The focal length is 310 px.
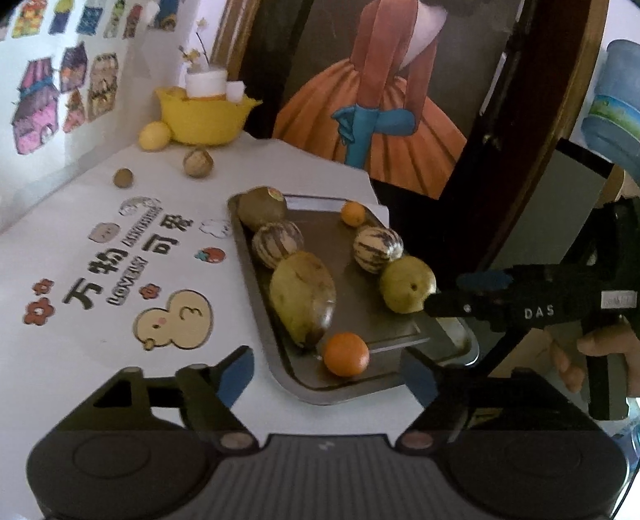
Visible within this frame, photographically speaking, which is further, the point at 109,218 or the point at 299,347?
the point at 109,218

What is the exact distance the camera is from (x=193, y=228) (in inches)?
12.64

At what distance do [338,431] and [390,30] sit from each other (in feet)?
3.10

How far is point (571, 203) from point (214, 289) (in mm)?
787

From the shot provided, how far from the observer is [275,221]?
12.89 inches

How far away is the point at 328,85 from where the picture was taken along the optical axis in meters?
0.79

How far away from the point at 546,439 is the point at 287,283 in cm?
19.5

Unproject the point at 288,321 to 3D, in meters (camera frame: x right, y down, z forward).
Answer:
(-0.023, 0.045, 0.225)

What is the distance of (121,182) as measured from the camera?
342mm

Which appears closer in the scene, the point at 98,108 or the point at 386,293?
the point at 386,293

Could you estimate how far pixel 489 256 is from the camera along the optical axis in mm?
854

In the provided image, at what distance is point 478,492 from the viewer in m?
0.04

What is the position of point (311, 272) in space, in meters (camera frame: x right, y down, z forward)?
(-0.006, 0.010, 0.229)

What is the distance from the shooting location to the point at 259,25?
676mm

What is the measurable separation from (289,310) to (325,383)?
0.194ft

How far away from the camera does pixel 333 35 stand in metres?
0.70
